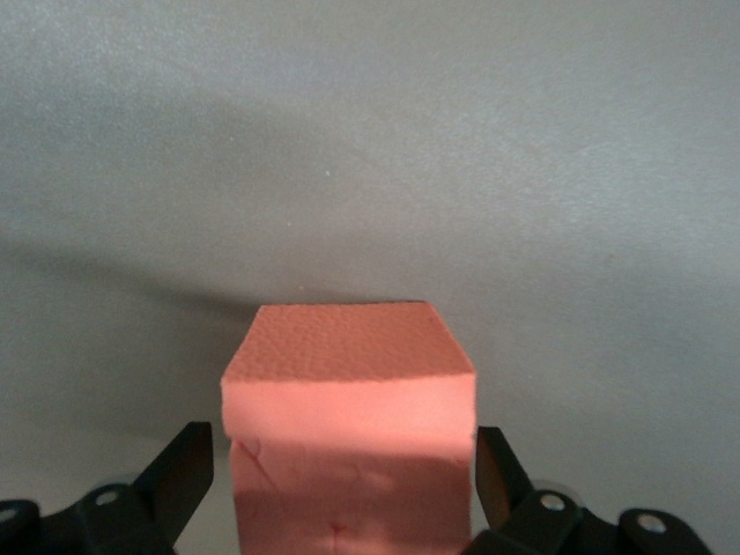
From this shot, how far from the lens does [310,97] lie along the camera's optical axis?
13.4 cm

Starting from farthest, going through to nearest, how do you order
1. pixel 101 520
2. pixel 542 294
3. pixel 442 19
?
pixel 542 294, pixel 442 19, pixel 101 520

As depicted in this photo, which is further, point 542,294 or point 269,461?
point 542,294

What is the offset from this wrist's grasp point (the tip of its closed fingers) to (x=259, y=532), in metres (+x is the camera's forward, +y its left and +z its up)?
(-0.062, 0.016, 0.005)

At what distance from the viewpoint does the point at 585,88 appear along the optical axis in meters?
0.138

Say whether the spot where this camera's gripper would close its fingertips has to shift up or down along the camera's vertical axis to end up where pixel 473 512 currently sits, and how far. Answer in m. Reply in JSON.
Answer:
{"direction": "down", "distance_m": 0.028}

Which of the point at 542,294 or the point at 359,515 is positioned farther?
the point at 542,294

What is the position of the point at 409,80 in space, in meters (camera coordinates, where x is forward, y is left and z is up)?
(0.134, -0.011, 0.061)

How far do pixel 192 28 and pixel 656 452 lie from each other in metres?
0.218

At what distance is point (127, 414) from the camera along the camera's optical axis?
15.5cm

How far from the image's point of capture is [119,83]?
0.130 metres

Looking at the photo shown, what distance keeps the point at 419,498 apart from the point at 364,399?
0.094 ft

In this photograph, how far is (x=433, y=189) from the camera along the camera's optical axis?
0.468ft

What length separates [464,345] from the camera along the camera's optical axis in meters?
0.156

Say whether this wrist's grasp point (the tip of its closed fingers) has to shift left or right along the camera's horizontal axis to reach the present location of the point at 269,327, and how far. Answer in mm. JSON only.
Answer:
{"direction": "left", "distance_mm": 19}

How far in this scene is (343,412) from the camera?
0.318ft

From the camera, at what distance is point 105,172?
0.135 meters

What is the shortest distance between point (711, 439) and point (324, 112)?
0.189 m

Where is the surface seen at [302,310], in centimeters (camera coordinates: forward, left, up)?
(14.4, 2.3, -0.9)

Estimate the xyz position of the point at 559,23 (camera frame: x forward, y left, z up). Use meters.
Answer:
(0.133, -0.055, 0.077)

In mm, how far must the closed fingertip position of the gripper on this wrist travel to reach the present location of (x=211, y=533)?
61

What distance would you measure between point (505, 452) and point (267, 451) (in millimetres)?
71

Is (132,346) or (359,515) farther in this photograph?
(132,346)

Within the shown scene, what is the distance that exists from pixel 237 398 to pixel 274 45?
0.328 feet

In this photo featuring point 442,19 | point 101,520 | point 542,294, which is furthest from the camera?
point 542,294

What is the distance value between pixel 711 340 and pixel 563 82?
10.8 cm

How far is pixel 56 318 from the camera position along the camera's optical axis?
0.477 feet
